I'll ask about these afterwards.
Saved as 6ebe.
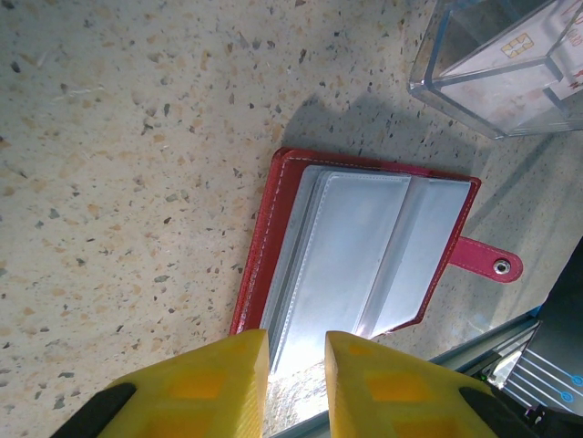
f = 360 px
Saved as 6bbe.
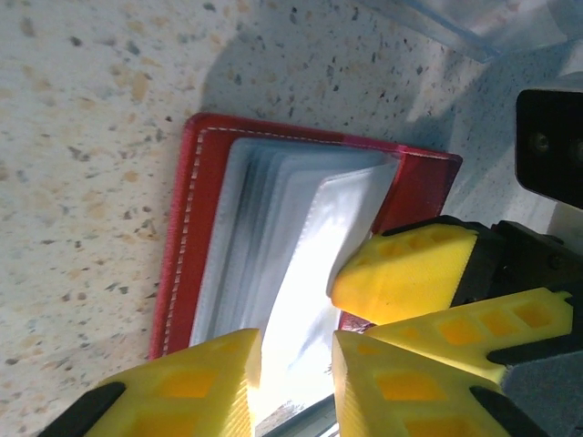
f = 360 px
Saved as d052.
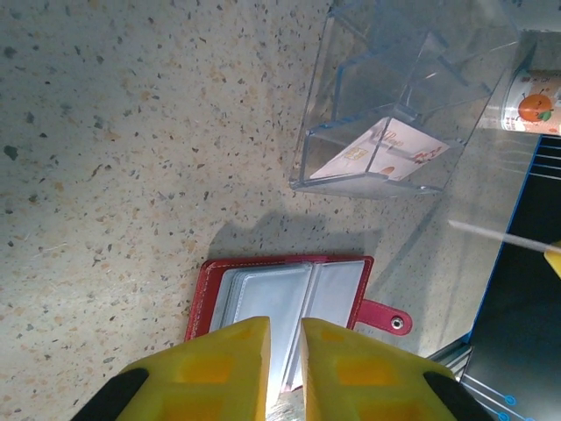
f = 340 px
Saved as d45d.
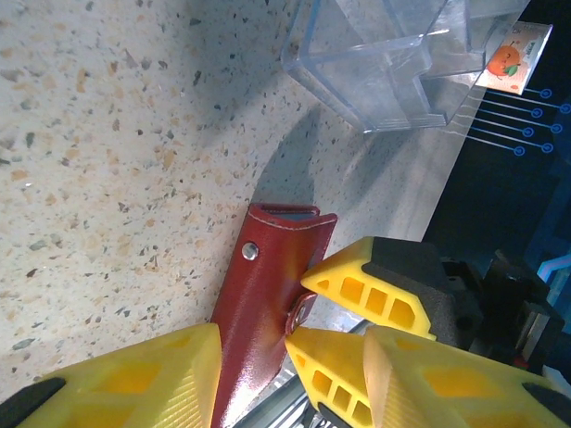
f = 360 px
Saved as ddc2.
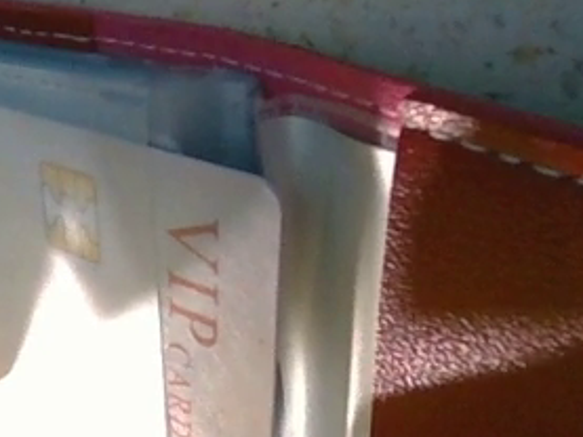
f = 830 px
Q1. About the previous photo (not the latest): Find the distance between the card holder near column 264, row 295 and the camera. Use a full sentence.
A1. The card holder near column 264, row 295 lies at roughly 149 mm from the camera.

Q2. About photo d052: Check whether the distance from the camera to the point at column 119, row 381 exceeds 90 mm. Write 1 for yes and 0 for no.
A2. 0

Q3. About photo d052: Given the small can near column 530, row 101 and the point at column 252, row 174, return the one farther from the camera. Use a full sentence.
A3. Of the pair the small can near column 530, row 101 and the point at column 252, row 174, the one farther out is the small can near column 530, row 101.

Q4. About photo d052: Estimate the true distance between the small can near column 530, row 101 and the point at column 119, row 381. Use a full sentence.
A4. The 3D distance between the small can near column 530, row 101 and the point at column 119, row 381 comes to 483 mm.

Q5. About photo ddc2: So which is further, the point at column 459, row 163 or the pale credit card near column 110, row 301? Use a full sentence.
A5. Between the point at column 459, row 163 and the pale credit card near column 110, row 301, the object deeper in the scene is the pale credit card near column 110, row 301.

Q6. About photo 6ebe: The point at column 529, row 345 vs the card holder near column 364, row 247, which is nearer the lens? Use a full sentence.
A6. Between the card holder near column 364, row 247 and the point at column 529, row 345, the nearer to the camera turns out to be the card holder near column 364, row 247.

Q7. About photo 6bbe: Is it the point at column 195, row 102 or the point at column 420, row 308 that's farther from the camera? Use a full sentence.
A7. Between the point at column 195, row 102 and the point at column 420, row 308, the one lying at greater depth is the point at column 420, row 308.

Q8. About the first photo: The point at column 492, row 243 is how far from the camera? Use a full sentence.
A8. The distance between the lens and the point at column 492, row 243 is 298 mm.

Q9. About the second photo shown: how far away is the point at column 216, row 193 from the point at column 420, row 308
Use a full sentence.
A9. distance from the point at column 420, row 308 to the point at column 216, row 193 is roughly 107 mm

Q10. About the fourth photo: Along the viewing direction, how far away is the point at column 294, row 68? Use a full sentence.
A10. The range from the camera to the point at column 294, row 68 is 135 mm.

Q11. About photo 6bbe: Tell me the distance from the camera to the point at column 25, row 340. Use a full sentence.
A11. As far as I can tell, the point at column 25, row 340 is 81 mm from the camera.

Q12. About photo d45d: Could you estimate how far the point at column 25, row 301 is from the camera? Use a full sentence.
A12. The camera sees the point at column 25, row 301 at a depth of 85 mm.

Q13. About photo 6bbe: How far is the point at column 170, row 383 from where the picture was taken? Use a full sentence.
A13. Measured from the camera, the point at column 170, row 383 is 68 mm away.

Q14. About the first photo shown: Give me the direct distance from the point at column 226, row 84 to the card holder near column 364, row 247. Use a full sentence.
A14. The distance from the point at column 226, row 84 to the card holder near column 364, row 247 is 92 mm.

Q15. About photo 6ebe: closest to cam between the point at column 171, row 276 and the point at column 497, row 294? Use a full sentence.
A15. Comparing the point at column 171, row 276 and the point at column 497, row 294, the smaller distance from the camera belongs to the point at column 171, row 276.

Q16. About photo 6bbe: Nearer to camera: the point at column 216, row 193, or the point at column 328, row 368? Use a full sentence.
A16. Between the point at column 216, row 193 and the point at column 328, row 368, the one closer to the camera is the point at column 216, row 193.

